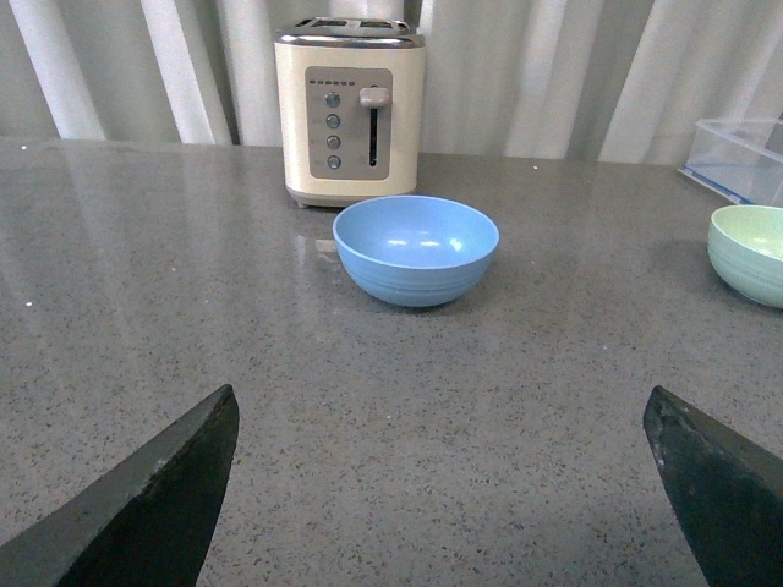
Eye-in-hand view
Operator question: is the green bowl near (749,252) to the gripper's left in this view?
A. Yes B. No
B
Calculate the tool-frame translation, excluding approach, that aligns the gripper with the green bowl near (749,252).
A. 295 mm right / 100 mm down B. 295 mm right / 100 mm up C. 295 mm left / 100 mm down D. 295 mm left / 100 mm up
A
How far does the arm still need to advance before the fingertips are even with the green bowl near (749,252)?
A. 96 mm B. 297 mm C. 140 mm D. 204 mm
B
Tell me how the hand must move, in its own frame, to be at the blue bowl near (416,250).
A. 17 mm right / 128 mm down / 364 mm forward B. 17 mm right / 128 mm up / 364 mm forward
A
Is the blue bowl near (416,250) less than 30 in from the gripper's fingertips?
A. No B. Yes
B
